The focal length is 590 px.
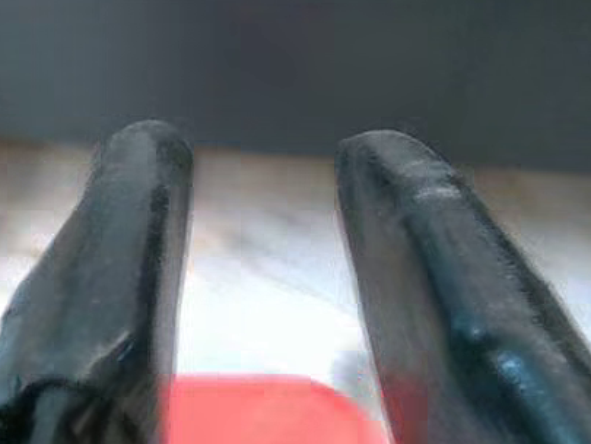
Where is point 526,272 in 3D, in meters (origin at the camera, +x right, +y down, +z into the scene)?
(0.024, 0.005, 0.066)

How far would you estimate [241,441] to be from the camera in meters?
0.349

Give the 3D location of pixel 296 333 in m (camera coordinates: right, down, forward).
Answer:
(0.000, 0.166, 0.895)

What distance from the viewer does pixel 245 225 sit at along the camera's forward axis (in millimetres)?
1030

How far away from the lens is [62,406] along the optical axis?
6.4 cm

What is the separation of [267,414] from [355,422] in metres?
0.053

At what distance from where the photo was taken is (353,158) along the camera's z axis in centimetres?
9.1

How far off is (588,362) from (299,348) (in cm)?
82.5

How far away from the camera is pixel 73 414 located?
65 mm

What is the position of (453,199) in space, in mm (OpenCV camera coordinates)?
(18, -3, 71)

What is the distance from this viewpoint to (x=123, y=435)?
0.234 feet

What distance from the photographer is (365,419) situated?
0.370 m

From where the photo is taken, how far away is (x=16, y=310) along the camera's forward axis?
2.70 inches

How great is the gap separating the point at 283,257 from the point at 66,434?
3.043 ft

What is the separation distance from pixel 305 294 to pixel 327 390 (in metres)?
0.566

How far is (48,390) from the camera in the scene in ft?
0.215
